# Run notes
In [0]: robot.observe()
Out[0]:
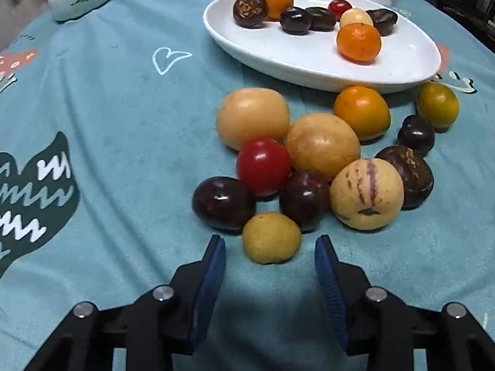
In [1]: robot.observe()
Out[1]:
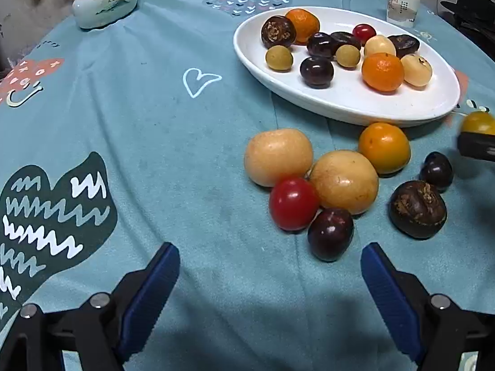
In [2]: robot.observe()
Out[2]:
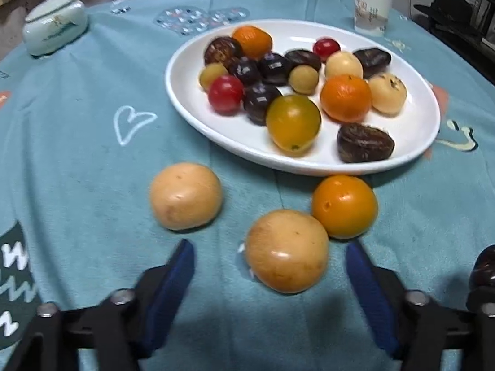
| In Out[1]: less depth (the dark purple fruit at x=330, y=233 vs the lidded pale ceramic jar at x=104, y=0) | the dark purple fruit |
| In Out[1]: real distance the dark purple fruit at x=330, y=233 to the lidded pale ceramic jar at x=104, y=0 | 20.7 inches |
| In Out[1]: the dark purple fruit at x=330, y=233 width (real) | 1.0 inches |
